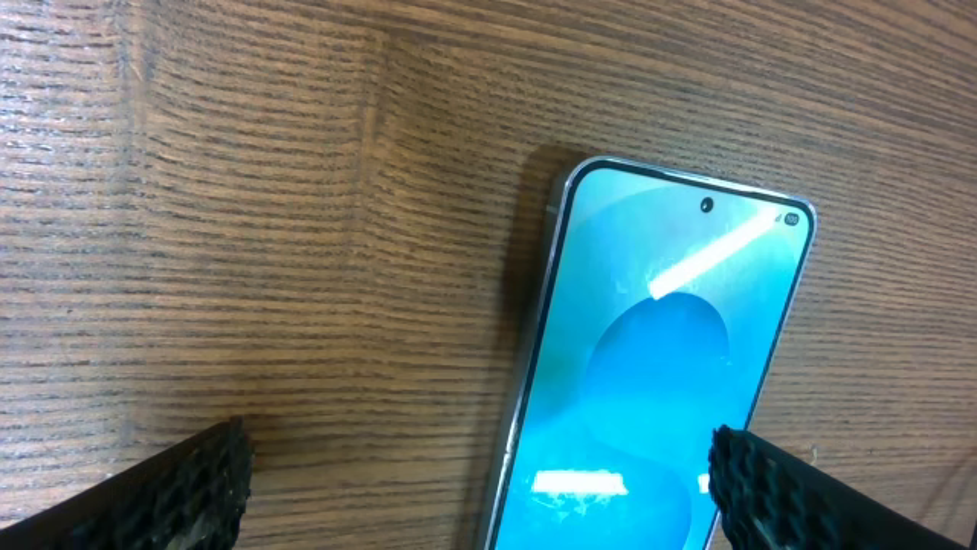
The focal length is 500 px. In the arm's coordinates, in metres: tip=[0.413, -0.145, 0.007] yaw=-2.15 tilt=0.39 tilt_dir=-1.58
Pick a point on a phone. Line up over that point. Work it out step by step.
Phone: pixel (680, 245)
Where the gripper would land: (458, 406)
Error right in the image ≈ 0.049 m
Error up in the image ≈ 0.037 m
Image right, in the arm's axes = (cos(yaw), sin(yaw)) = (cos(-2.15), sin(-2.15)) = (-0.547, -0.837)
Image up, in the arm's axes = (-sin(yaw), cos(yaw)) = (0.837, -0.547)
Move = error right × image right + error up × image up = 0.049 × (-0.547, -0.837) + 0.037 × (0.837, -0.547) = (0.004, -0.061) m
Target = tip + move = (0.413, -0.145) + (0.004, -0.061) = (0.417, -0.206) m
Distance to move = √(0.004² + (-0.061)²) = 0.061 m
Lined up before moving (within 0.02 m)? 0.061 ≥ 0.02, so no
